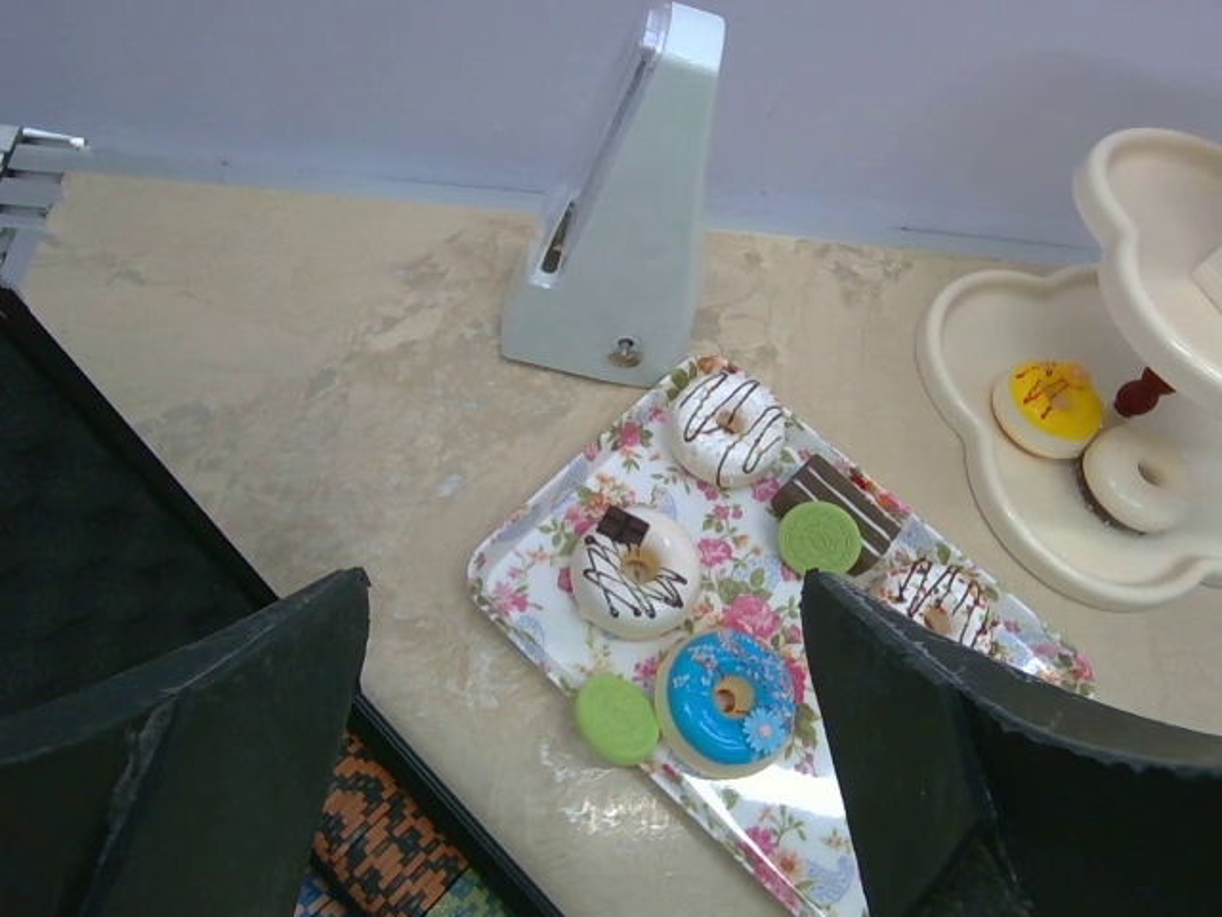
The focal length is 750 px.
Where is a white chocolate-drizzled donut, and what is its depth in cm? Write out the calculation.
Position in the image: (728, 421)
Edges: (685, 389), (768, 471)
Size in the image = √((768 - 685)² + (471 - 389)²) = 117 px
True size ≈ 6.6 cm
Depth = focal length · true size / size in the image = 750 · 6.6 / 117 = 42.3 cm
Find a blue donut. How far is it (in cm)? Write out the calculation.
Position in the image: (745, 736)
Edges: (731, 631), (731, 765)
Size in the image = 765 - 631 = 134 px
True size ≈ 6.1 cm
Depth = focal length · true size / size in the image = 750 · 6.1 / 134 = 34.1 cm
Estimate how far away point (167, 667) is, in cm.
9.3
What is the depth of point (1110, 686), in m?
0.425
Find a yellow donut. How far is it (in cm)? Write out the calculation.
Position in the image: (1045, 402)
Edges: (993, 409), (1102, 409)
Size in the image = 1102 - 993 = 109 px
True size ≈ 7.2 cm
Depth = focal length · true size / size in the image = 750 · 7.2 / 109 = 49.5 cm
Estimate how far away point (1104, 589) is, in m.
0.434
